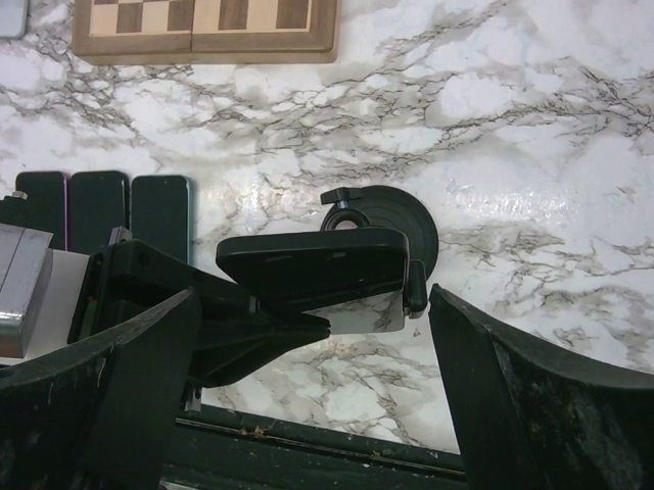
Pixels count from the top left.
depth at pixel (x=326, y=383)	40 cm
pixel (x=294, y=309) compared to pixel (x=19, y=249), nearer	pixel (x=19, y=249)
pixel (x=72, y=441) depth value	8 cm
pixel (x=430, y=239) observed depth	37 cm
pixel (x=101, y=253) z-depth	21 cm
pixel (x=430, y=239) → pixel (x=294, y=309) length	19 cm
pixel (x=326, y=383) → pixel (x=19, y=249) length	31 cm
